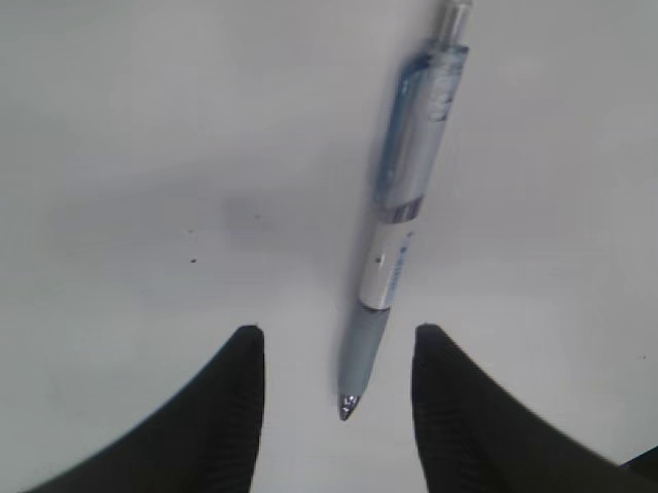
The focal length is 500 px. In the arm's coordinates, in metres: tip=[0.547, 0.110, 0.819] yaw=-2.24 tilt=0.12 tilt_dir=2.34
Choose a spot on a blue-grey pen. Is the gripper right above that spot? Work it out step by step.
Blue-grey pen: at (428, 82)
Where the gripper would land: (340, 249)
Gap right in the image ≈ 0.023 m
Gap up in the image ≈ 0.056 m
Image right, in the arm's axes = (cos(yaw), sin(yaw)) = (cos(-2.24), sin(-2.24)) = (-0.620, -0.784)
Image up, in the arm's axes = (-sin(yaw), cos(yaw)) = (0.784, -0.620)
Move = gap right * image right + gap up * image up = 0.023 * (-0.620, -0.784) + 0.056 * (0.784, -0.620) = (0.030, -0.053) m
Target = tip + move = (0.547, 0.110) + (0.030, -0.053) = (0.577, 0.057) m
Distance to move = sqrt(0.030^2 + (-0.053)^2) = 0.061 m
Lined up (within 0.02 m)? 0.061 >= 0.02, so no
